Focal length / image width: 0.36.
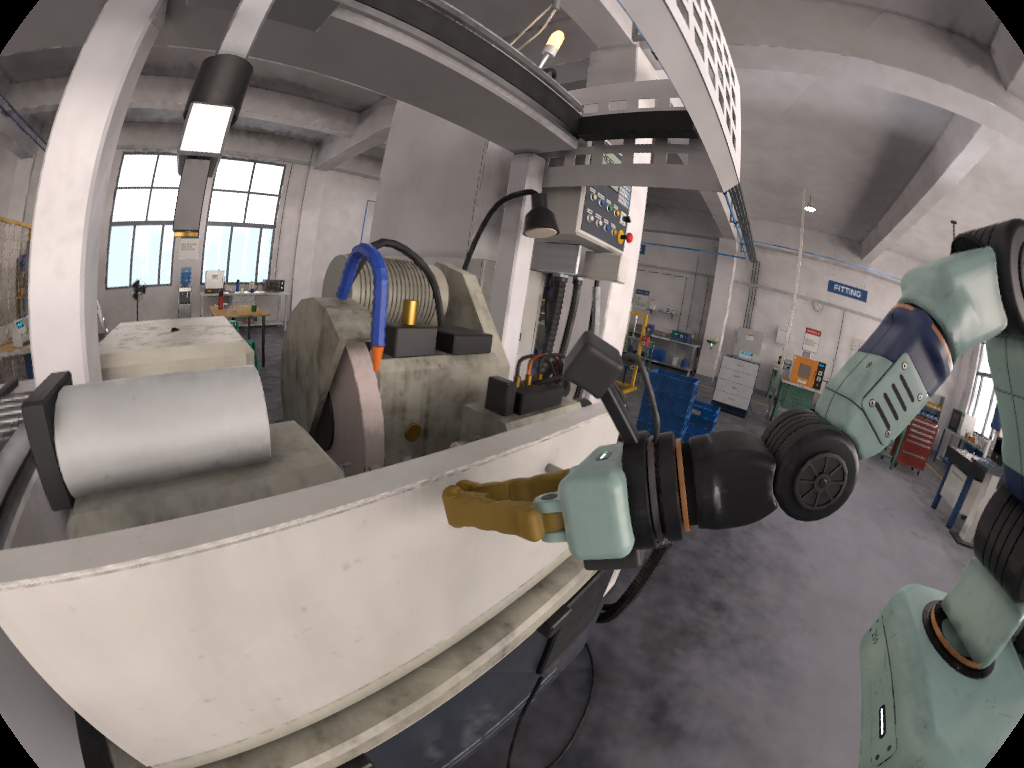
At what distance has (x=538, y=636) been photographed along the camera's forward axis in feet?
1.974

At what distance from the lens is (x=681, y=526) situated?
0.166 meters

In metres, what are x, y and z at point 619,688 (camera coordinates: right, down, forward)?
(0.425, 1.203, 1.056)

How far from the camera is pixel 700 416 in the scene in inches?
129.40

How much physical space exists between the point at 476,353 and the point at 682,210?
399.80 inches

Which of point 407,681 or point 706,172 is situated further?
point 706,172

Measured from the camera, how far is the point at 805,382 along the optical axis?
4.724 m

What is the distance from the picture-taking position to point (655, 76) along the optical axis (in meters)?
2.401

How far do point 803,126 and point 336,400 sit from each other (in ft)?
19.510

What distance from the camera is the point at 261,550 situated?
0.173 meters

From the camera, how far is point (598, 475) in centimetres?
17.2

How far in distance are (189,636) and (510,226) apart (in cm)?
110.8

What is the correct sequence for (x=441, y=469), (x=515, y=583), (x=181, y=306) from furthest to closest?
1. (x=181, y=306)
2. (x=515, y=583)
3. (x=441, y=469)

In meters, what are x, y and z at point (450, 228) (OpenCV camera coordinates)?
(-0.226, -0.571, 1.254)

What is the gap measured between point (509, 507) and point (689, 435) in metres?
3.671

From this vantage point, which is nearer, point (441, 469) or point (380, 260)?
point (441, 469)

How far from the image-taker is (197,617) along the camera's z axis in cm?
13.7

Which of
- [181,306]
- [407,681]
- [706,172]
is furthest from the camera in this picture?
[181,306]

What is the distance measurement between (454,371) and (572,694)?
4.210 feet

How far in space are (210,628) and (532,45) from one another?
4673 mm

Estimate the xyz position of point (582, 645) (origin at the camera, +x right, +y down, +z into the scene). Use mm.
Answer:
(261, 966, 1102)

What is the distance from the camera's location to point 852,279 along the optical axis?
6.072 metres
